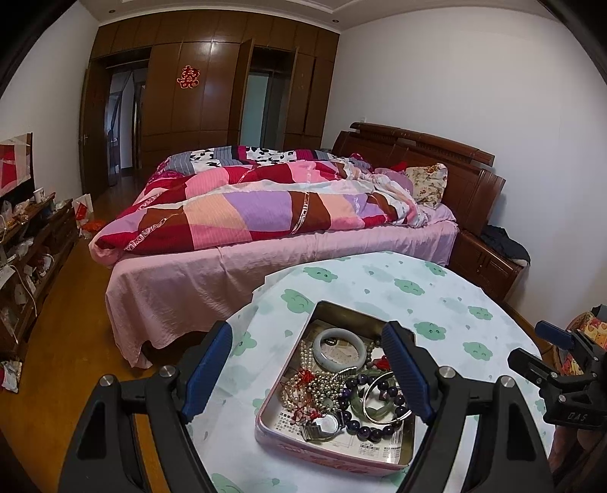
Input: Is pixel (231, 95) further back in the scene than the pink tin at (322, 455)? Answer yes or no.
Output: yes
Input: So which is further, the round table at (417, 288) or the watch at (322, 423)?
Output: the round table
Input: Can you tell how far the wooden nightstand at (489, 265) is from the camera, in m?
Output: 1.164 m
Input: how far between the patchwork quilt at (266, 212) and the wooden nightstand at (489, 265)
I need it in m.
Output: 1.387 m
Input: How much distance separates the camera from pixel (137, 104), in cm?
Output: 266.5 cm
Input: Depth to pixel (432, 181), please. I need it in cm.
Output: 149.3 cm
